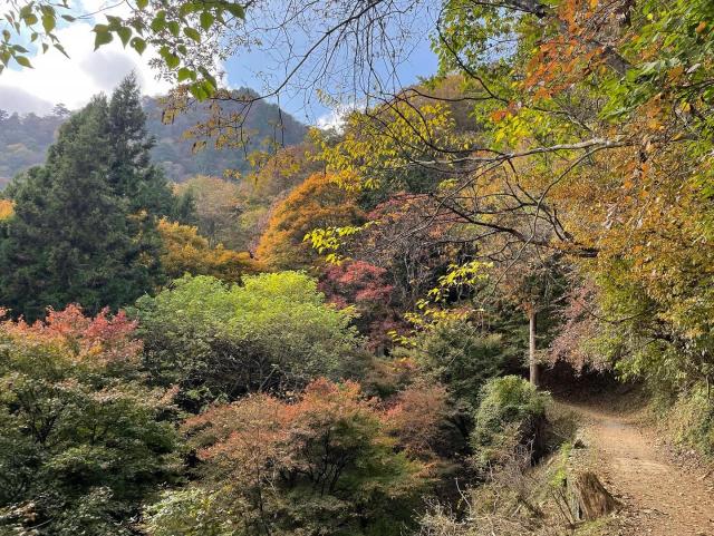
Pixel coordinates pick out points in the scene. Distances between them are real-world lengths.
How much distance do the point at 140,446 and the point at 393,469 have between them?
4236 millimetres

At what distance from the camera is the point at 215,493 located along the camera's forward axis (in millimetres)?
6070

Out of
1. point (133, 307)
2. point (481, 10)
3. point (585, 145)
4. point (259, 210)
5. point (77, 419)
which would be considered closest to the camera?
point (585, 145)

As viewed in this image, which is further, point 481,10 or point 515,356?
point 515,356

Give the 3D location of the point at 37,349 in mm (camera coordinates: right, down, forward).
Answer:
(-4919, 1253, 7082)

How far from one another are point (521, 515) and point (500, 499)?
5.20 ft

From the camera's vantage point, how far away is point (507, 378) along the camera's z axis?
434 inches

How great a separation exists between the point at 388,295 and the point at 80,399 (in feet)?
35.2

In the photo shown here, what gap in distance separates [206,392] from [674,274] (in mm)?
9075

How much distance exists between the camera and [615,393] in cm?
1608

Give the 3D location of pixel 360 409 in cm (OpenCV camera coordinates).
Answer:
(7, 247, 803)

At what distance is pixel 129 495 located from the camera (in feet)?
21.7

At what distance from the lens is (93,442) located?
21.6 ft

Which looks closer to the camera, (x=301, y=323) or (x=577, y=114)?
(x=577, y=114)

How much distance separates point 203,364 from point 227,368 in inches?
34.6

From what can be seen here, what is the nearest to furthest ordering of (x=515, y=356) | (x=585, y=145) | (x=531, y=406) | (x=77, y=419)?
(x=585, y=145) → (x=77, y=419) → (x=531, y=406) → (x=515, y=356)

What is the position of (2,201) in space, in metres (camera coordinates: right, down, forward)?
(-14.60, -2.76, 18.97)

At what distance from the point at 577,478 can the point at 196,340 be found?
852 cm

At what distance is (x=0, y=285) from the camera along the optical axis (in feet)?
43.9

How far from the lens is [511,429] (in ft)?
32.0

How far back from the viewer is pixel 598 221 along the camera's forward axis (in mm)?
4984

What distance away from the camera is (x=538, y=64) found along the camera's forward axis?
2.40m

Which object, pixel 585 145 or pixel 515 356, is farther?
pixel 515 356
